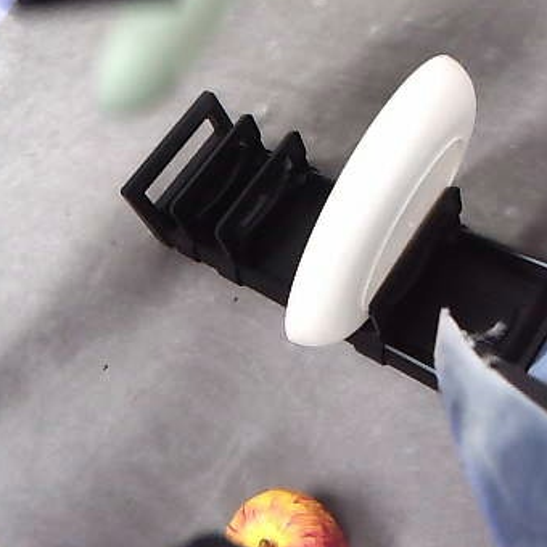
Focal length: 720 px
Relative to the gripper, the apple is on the right.
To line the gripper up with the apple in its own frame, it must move two hundred forty-four millimetres down.
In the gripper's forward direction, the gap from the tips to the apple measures two hundred five millimetres.
